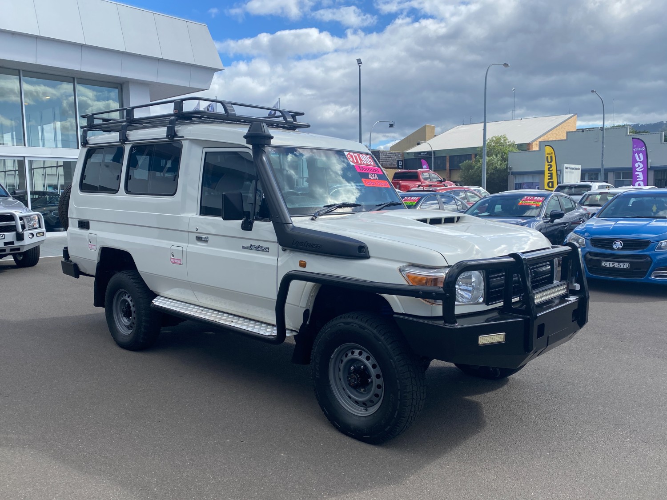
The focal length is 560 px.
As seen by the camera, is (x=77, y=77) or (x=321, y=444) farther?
(x=77, y=77)

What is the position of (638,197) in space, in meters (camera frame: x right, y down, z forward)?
(5.51, -0.96, 10.09)

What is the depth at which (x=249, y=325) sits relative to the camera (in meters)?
4.54

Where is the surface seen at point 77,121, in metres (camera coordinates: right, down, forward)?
(-8.79, -4.40, 19.16)

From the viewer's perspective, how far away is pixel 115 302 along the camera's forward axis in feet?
19.7

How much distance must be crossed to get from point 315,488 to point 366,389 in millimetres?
814

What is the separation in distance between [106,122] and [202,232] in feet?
7.62

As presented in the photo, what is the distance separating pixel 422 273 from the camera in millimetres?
3463

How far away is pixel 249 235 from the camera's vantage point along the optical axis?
445 cm

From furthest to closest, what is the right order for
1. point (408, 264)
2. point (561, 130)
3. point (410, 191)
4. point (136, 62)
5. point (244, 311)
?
1. point (561, 130)
2. point (136, 62)
3. point (410, 191)
4. point (244, 311)
5. point (408, 264)

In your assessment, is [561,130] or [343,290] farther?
[561,130]

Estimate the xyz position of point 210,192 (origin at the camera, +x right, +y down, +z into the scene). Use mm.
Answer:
(-1080, -502, 4891)

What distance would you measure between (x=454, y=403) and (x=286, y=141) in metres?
2.54

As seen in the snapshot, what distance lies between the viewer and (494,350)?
346cm

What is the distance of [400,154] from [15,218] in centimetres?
5411

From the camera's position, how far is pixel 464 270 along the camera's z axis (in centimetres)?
335

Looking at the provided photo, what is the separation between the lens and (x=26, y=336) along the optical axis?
6.47 m

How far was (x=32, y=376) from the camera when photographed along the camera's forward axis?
5117mm

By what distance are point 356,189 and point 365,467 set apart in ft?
7.66

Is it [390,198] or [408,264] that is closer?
[408,264]

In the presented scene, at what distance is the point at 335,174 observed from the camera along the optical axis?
4805 mm

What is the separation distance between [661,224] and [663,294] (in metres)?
1.11

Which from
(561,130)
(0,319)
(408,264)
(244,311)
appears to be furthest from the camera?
(561,130)
